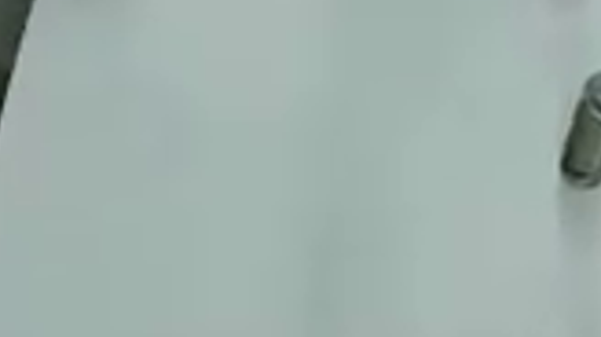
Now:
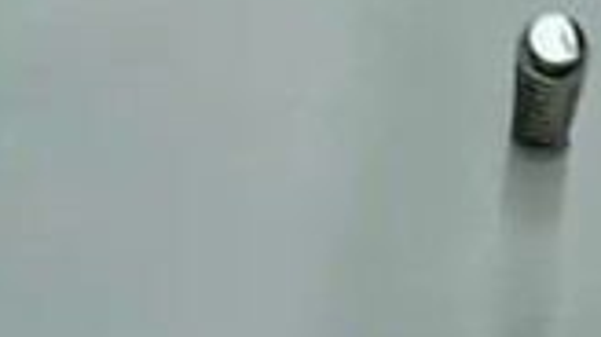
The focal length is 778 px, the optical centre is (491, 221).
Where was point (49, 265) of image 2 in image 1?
[149, 314]
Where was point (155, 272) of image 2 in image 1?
[256, 313]
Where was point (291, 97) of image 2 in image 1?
[366, 155]
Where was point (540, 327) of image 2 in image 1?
[599, 333]
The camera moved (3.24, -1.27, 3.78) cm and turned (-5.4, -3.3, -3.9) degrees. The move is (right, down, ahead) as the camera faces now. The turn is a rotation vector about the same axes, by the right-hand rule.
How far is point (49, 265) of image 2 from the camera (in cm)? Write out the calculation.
Match in image 1: (149, 314)
Lens distortion: too large to triangulate
Depth by eye ~ 20.3 cm
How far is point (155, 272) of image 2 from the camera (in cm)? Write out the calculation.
Match in image 1: (256, 313)
Lens distortion: too large to triangulate
Depth by eye ~ 20.3 cm
